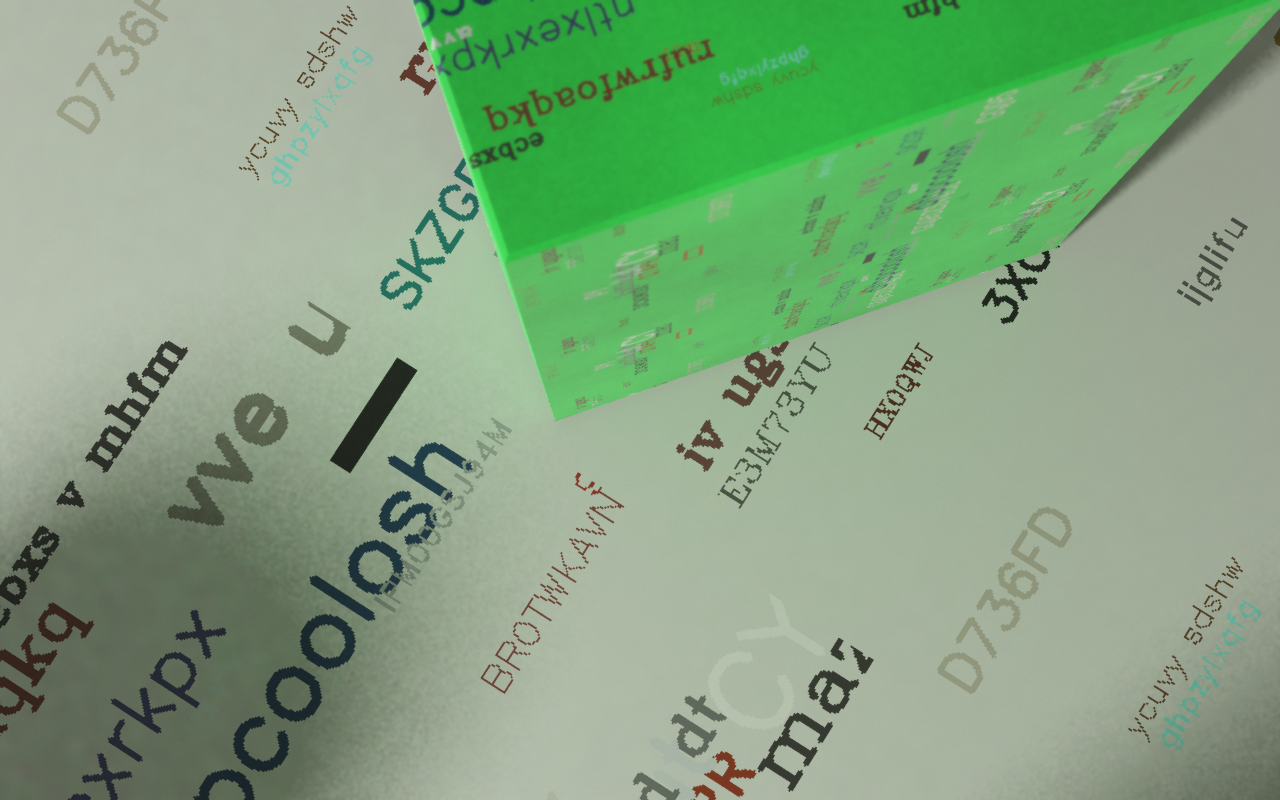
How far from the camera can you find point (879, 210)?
30.6 centimetres

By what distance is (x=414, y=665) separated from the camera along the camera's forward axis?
1.313 ft

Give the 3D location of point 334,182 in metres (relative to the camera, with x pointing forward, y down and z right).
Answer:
(0.411, -0.039, -0.055)

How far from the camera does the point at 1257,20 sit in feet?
0.878

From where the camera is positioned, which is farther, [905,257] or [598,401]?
[598,401]

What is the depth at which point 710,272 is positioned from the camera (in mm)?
308

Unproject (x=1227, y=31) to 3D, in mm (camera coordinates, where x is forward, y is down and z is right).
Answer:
(268, -43, 68)

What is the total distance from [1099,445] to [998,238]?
0.173 feet

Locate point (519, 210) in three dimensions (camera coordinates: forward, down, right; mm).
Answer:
(255, -21, -13)

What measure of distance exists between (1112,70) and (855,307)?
13.0 centimetres

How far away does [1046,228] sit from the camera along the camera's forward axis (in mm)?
380

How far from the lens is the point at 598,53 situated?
0.846 feet

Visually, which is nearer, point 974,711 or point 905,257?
point 905,257

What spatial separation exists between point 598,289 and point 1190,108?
0.164 metres

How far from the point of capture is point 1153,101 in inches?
11.68

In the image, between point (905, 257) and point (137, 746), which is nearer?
point (905, 257)

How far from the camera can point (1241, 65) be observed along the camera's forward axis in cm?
41.3

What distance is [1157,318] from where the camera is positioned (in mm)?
408

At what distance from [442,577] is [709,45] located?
0.545 feet

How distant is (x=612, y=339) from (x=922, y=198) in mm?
53

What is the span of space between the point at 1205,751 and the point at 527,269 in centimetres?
19.0
